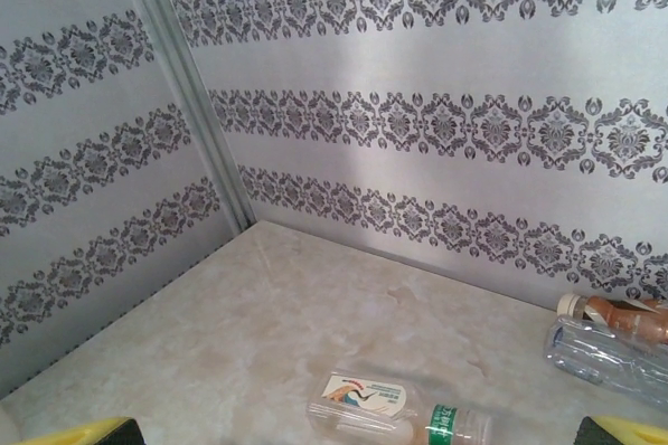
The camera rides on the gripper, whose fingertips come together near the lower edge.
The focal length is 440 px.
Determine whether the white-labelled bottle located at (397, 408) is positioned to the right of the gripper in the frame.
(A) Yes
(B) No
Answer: (A)
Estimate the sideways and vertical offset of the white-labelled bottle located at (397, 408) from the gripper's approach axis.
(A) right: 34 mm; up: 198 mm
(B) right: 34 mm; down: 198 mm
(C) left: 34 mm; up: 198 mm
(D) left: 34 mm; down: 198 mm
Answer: (B)
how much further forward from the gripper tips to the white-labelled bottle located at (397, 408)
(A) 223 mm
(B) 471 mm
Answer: (A)
